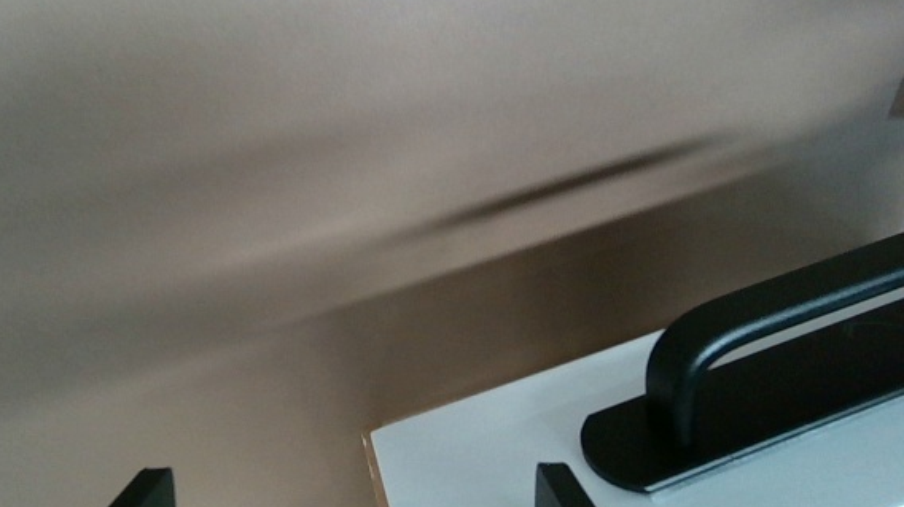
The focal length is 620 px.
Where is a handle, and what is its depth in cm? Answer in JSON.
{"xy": [729, 323], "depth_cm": 19.6}
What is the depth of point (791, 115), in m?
0.321
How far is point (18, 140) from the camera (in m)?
0.235
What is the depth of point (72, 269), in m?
0.260
